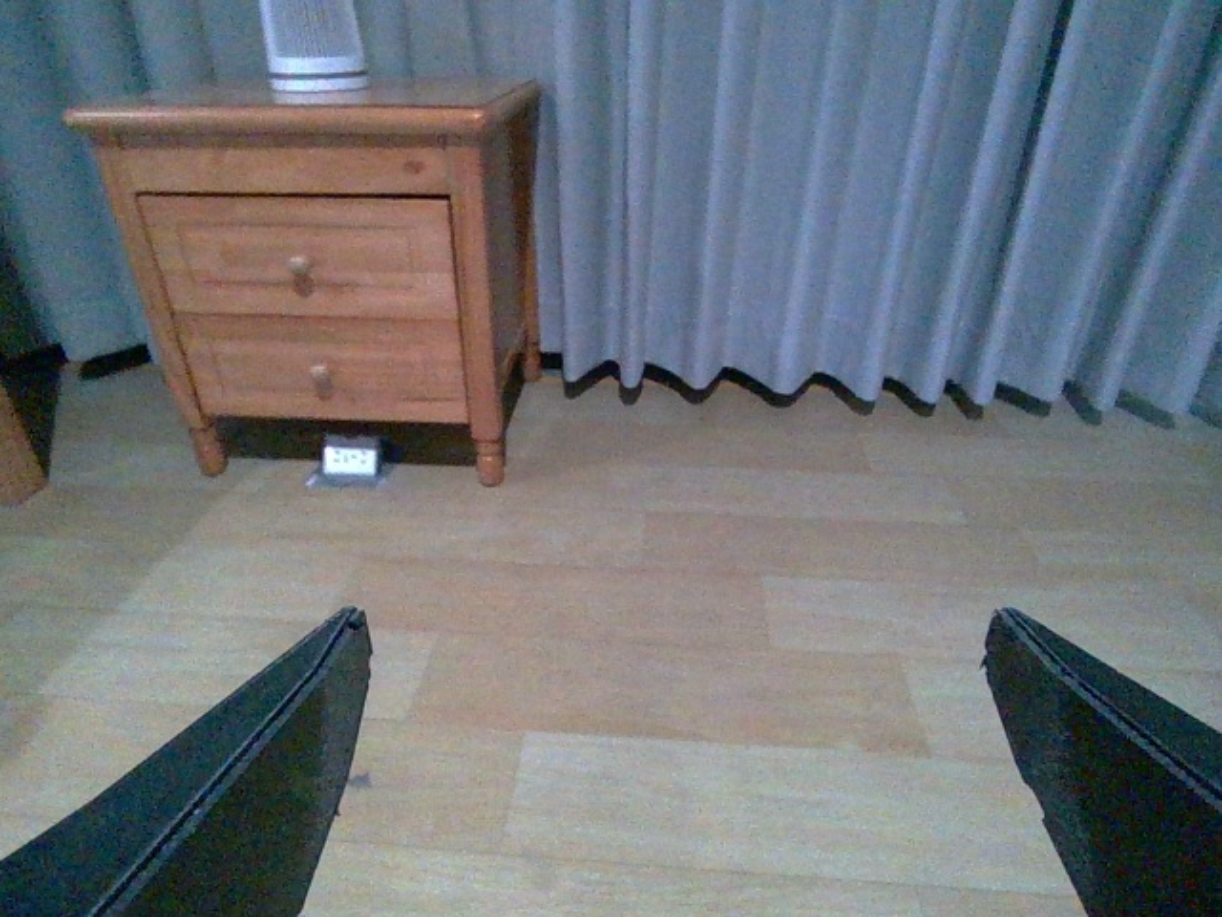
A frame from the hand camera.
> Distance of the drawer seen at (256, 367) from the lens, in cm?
97.4 cm.
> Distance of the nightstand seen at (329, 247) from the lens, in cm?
89.0 cm.
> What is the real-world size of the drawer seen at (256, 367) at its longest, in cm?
I make the drawer seen at (256, 367) about 35.9 cm.
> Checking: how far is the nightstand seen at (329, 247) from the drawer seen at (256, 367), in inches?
Somewhere around 7.8 in.
